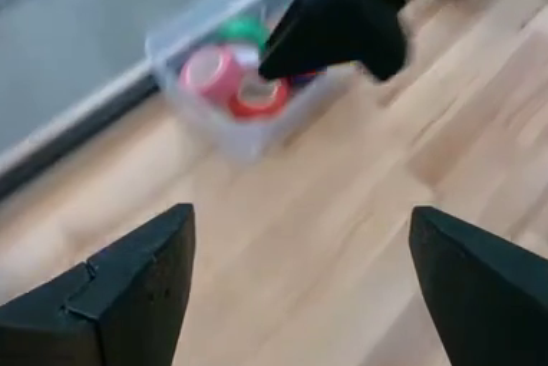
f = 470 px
sideways move needed to align with the pink tape roll @ column 211, row 71?
6.1 cm to the left
How far away along the pointing direction is the pink tape roll @ column 211, row 71 from the gripper fingertips?
about 37.0 cm
